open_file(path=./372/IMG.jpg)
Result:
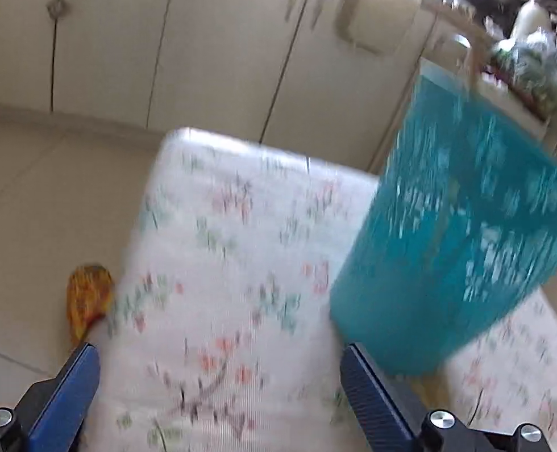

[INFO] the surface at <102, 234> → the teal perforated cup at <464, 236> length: 79.6 centimeters
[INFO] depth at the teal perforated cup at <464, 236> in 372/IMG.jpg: 14.2 centimeters
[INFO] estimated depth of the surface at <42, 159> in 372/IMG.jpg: 88.8 centimeters
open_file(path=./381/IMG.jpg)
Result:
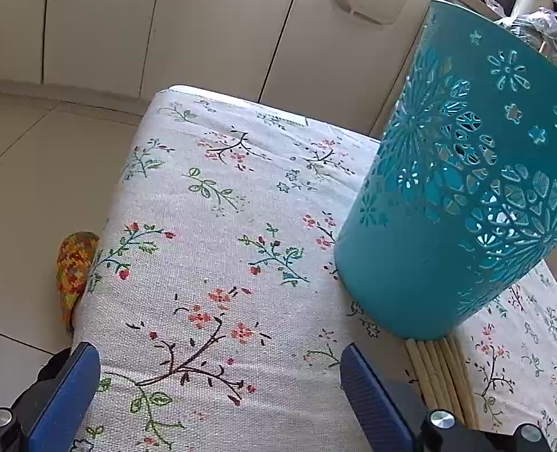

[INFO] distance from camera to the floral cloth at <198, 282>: 16.2 centimeters
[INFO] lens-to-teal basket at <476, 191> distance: 12.9 centimeters
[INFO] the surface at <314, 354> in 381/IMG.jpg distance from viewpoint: 15.9 centimeters
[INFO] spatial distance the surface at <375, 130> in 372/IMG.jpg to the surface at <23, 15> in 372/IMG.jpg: 121.3 centimeters
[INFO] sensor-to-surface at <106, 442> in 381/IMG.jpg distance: 9.3 centimeters
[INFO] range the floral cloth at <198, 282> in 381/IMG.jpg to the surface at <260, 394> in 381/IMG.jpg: 6.1 centimeters
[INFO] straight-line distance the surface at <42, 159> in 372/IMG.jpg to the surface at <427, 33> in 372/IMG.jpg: 122.7 centimeters
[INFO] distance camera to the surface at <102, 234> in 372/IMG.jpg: 76.1 centimeters
